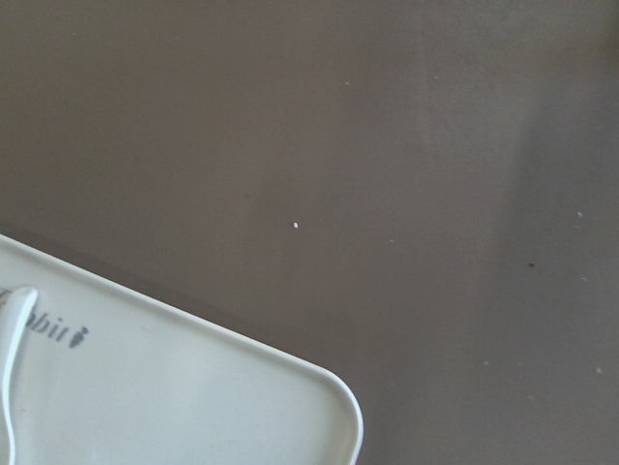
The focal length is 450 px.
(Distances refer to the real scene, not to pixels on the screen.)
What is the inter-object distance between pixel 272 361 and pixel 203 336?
48mm

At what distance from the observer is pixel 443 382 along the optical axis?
274 mm

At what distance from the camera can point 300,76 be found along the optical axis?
0.31 m

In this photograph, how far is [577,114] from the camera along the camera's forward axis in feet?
0.93

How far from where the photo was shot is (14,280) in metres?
0.31

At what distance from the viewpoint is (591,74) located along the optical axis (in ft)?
0.94

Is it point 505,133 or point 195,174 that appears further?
point 195,174

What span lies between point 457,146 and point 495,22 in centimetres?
8.9

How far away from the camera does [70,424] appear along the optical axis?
0.29 metres

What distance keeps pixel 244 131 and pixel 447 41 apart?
14.9 cm

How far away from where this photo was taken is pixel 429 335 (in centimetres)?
27.8

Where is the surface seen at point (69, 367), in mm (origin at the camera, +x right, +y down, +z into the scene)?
(-162, 91, 299)

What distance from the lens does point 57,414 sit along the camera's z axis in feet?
0.97

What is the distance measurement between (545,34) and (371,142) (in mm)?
133

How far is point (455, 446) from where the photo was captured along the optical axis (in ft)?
0.88

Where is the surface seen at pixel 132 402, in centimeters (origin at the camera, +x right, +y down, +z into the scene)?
(-11.6, 11.2, 29.2)

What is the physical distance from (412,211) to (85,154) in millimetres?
232

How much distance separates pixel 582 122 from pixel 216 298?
0.26m

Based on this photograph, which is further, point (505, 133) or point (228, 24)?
point (228, 24)

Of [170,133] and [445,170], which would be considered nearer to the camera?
[445,170]

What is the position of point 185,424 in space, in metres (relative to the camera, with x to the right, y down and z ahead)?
(-0.080, 0.124, 0.286)

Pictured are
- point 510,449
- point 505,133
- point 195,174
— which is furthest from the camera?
point 195,174

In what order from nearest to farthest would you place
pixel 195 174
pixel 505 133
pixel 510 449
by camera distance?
pixel 510 449
pixel 505 133
pixel 195 174
